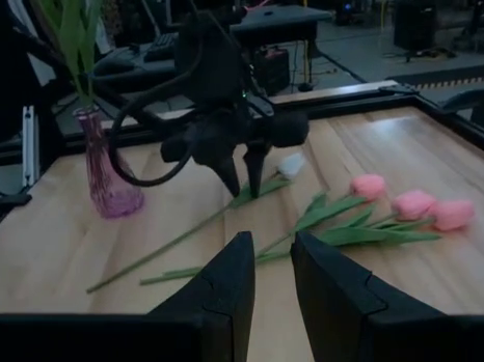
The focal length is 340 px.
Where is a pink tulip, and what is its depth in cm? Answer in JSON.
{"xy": [369, 186], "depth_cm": 42.0}
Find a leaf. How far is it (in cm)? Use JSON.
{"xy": [318, 214], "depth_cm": 40.2}
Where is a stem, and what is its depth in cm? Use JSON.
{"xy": [161, 250], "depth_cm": 39.1}
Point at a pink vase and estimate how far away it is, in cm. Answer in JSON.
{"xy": [117, 197], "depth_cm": 45.0}
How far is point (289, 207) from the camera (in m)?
0.430
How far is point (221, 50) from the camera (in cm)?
31.4
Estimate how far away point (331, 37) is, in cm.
520.4
